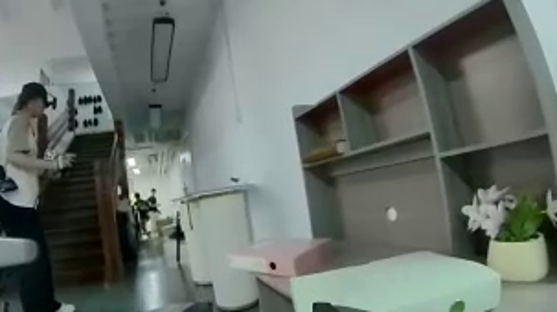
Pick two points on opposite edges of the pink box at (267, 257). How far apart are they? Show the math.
Actual size ≈ 32.0 cm
Opposite edges: (228, 257), (326, 257)
Apparent size = 326 − 228 = 98 px
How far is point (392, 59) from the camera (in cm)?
66.5
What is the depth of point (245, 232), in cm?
168.5
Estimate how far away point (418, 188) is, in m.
0.778
